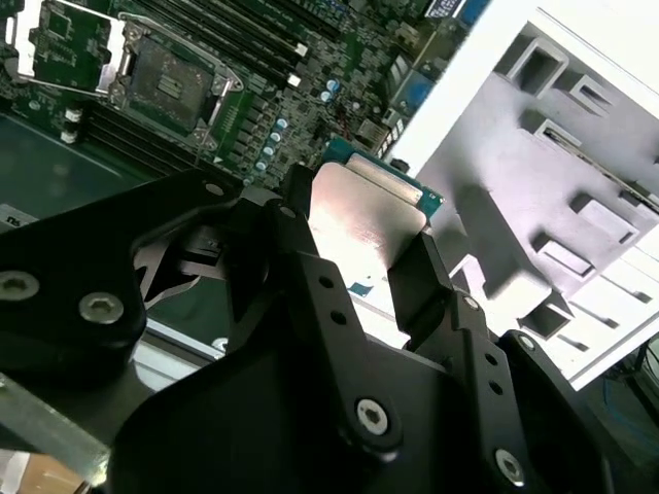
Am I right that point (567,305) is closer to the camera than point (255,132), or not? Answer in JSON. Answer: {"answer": false}
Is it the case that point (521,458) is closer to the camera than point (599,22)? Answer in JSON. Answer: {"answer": true}
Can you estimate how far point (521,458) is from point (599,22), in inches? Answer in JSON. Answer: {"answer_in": 13.1}
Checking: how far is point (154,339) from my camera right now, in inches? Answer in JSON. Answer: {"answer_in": 9.9}
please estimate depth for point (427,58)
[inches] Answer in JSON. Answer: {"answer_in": 7.8}
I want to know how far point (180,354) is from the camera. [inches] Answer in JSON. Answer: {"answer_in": 10.1}
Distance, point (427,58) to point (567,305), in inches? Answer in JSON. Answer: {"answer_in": 13.2}
